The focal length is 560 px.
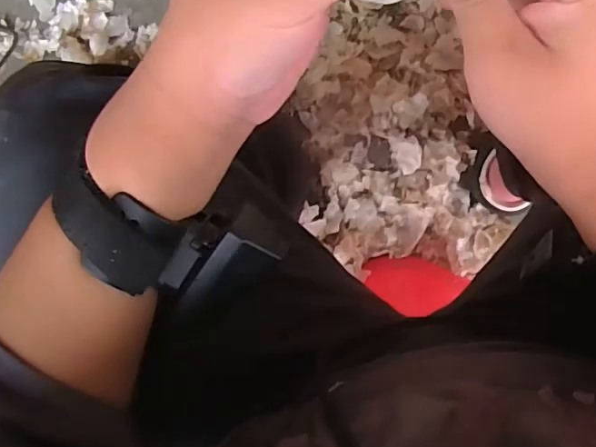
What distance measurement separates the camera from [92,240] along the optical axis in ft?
0.70

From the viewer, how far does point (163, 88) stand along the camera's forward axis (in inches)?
7.83

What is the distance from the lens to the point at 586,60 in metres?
0.18

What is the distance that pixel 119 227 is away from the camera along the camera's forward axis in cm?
21.6

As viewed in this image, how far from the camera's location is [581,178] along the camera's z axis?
20.9cm

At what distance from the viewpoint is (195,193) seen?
230mm

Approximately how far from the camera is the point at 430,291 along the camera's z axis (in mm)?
673

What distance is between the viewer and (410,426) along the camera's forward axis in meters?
0.21

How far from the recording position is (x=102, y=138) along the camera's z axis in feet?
0.70
